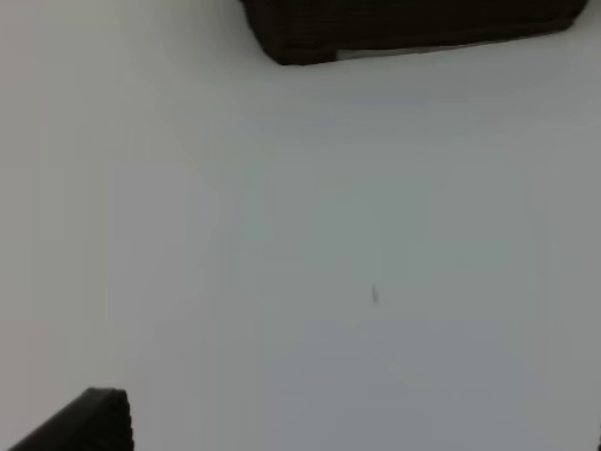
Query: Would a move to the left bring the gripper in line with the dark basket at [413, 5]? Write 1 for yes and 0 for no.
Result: 0
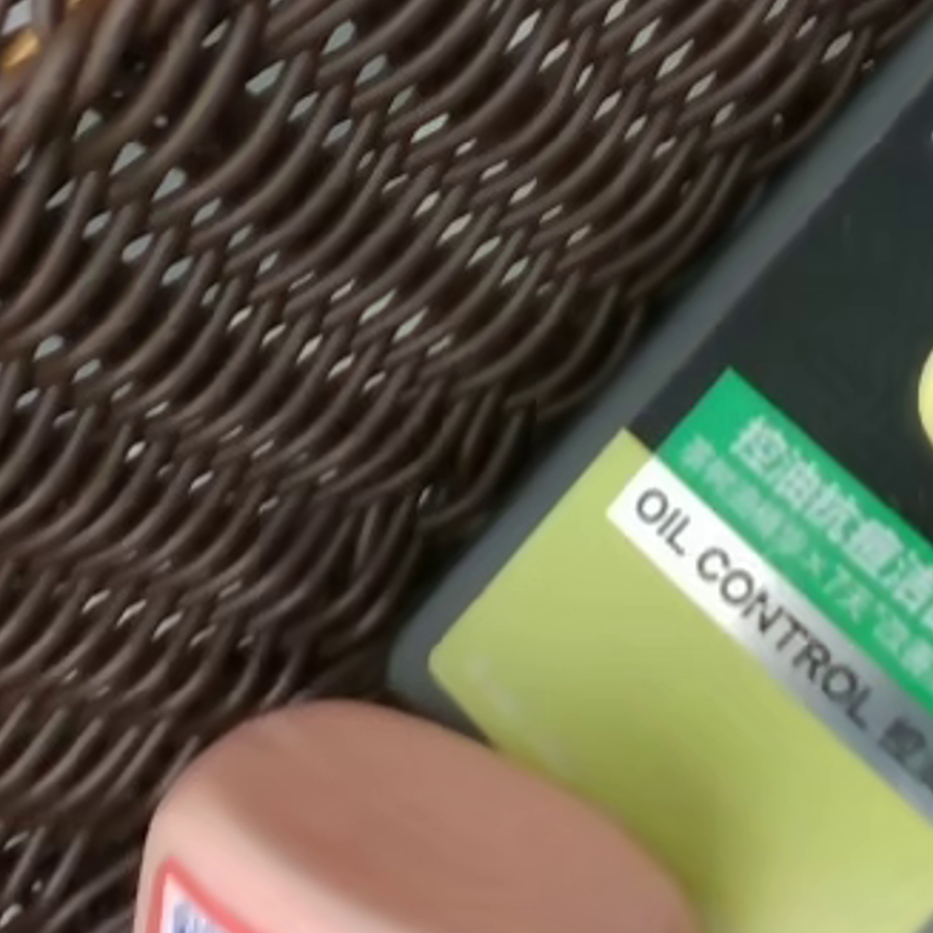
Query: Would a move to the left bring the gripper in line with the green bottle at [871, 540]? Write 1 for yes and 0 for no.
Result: 0
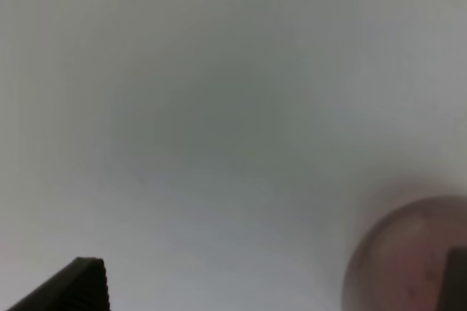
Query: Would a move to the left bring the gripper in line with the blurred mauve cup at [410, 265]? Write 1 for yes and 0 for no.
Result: 0
